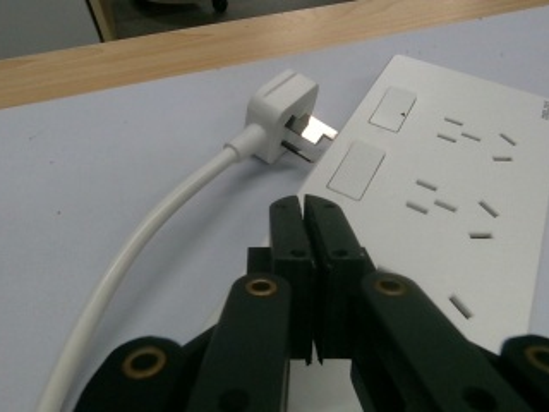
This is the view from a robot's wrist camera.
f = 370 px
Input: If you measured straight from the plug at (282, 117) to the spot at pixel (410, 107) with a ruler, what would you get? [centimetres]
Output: About 6cm, straight-line.
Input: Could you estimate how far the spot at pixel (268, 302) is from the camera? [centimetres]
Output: The camera is 7cm from the spot at pixel (268, 302).
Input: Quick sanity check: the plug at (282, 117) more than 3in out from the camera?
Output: Yes
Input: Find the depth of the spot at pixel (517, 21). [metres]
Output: Estimated at 0.28m.
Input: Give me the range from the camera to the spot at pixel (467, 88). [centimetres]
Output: 19cm.
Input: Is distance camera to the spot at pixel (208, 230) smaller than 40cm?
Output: Yes
